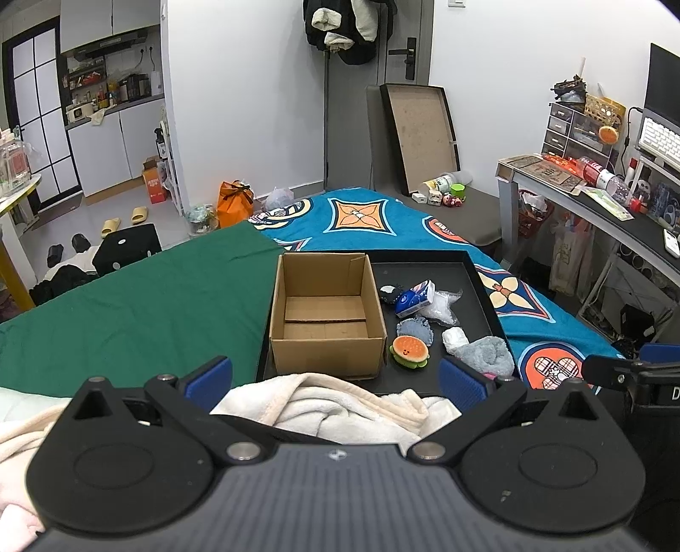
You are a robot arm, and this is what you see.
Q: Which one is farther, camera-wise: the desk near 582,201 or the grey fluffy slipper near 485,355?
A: desk
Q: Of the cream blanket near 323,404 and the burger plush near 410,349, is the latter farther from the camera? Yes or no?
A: Yes.
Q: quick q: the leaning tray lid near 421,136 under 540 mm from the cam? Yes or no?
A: No.
